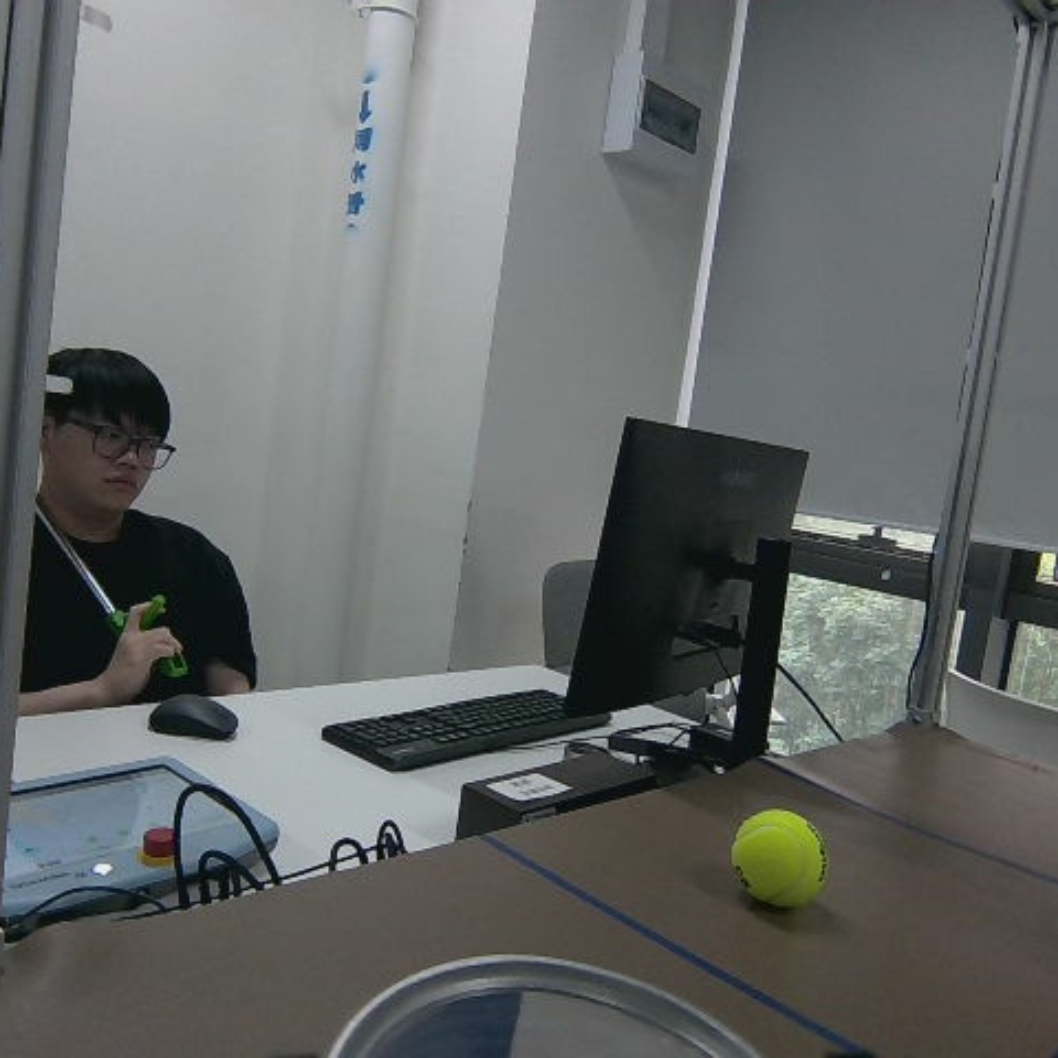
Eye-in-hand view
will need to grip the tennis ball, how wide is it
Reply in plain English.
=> Probably around 0.067m.
